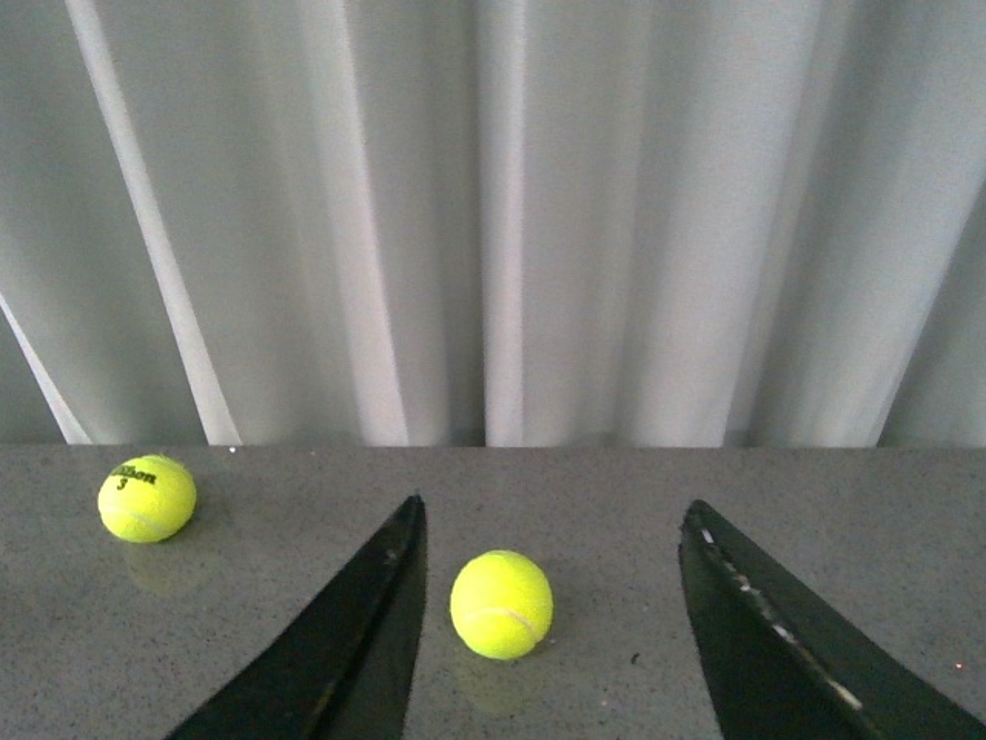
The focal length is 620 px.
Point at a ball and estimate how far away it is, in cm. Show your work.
Location: (501, 605)
Edges: (501, 551), (501, 659)
Size in the image = 659 - 551 = 108 px
Real size ≈ 6.6 cm
Depth = focal length × real size / size in the image = 620 × 6.6 / 108 = 37.9 cm
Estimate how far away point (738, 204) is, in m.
0.470
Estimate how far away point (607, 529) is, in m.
0.514
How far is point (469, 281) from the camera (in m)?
0.551
